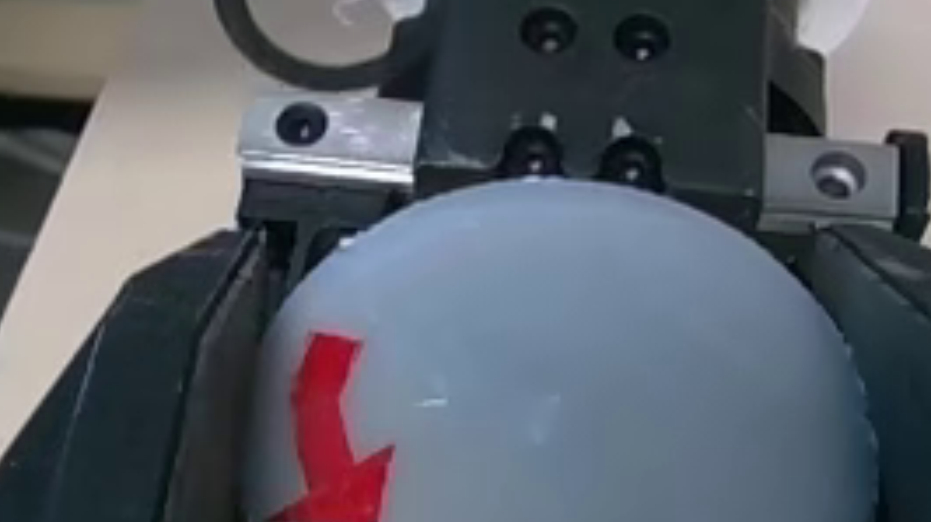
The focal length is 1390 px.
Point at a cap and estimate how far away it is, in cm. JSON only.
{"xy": [540, 474], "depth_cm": 9.9}
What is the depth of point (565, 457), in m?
0.100
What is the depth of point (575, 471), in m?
0.099
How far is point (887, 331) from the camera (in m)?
0.107
